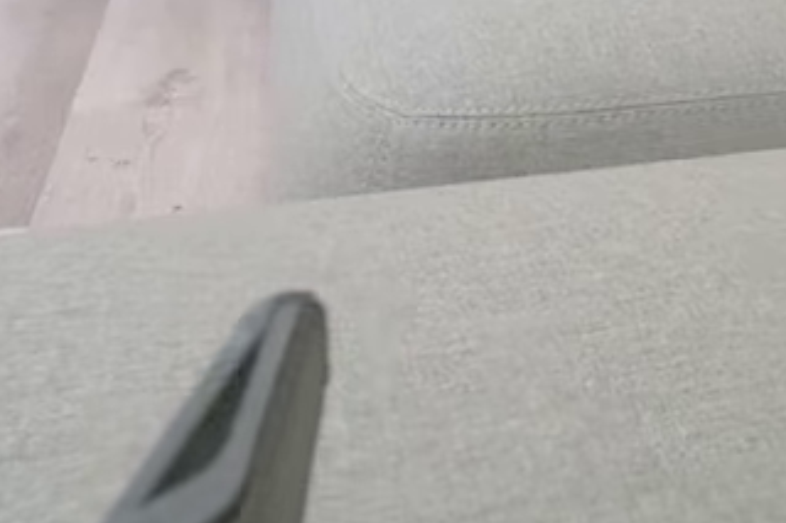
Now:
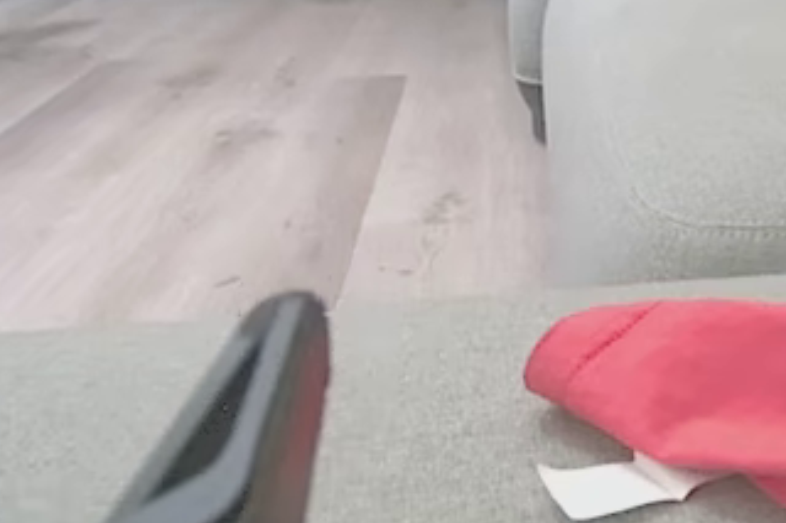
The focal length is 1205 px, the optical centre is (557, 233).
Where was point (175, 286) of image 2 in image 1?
out of view
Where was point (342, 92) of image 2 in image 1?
out of view
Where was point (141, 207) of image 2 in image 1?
out of view
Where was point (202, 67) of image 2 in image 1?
out of view
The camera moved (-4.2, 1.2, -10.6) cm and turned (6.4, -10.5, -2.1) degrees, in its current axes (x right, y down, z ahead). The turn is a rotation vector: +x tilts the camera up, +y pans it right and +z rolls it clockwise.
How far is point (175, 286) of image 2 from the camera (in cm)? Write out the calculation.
Match in image 1: out of view, so can't triangulate
Estimated depth: about 147.8 cm
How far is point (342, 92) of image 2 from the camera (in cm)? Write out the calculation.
Match in image 1: out of view, so can't triangulate
Estimated depth: about 233.8 cm
